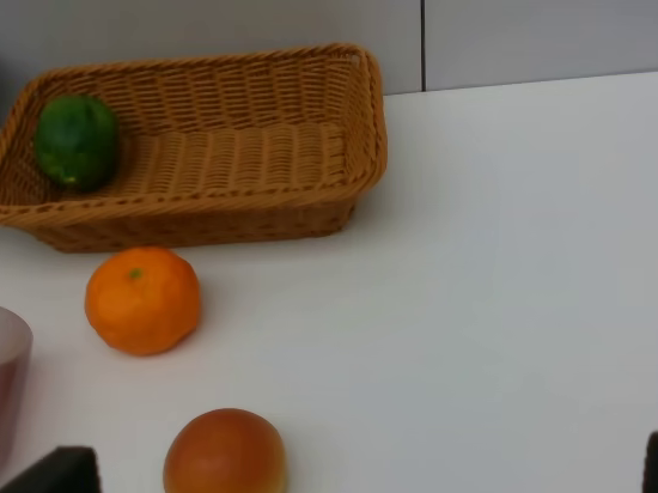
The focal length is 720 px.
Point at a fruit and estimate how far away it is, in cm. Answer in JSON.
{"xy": [142, 293], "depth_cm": 45.6}
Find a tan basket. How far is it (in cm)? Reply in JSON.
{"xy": [251, 146], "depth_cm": 61.2}
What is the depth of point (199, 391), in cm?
46.0
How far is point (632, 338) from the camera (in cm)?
45.6
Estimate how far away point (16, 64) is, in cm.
62.8
